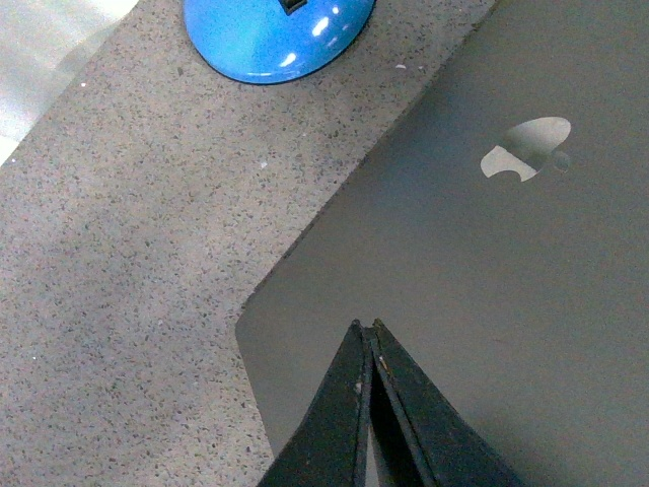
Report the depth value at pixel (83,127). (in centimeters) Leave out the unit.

30.2

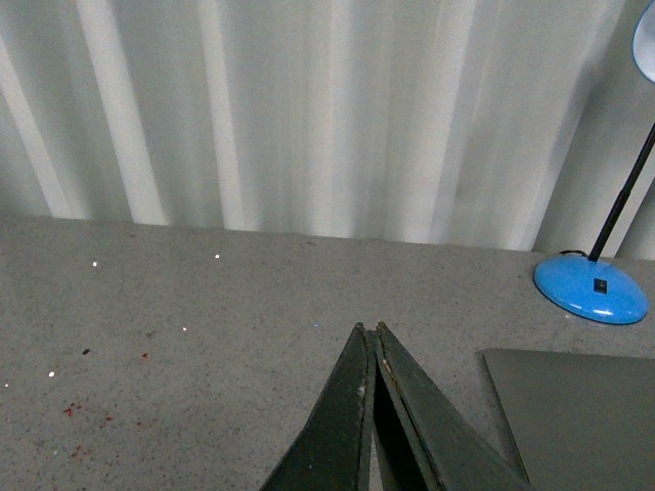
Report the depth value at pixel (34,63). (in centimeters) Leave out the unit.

55.0

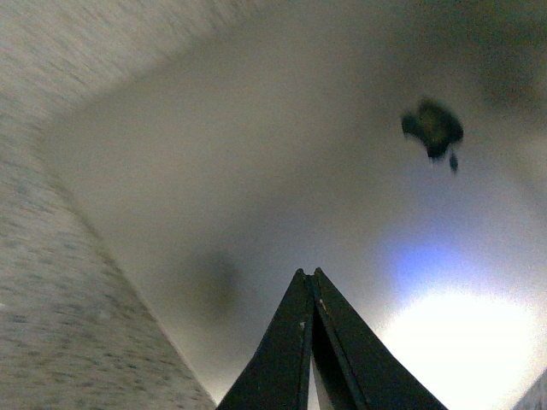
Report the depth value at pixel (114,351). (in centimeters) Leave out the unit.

13.5

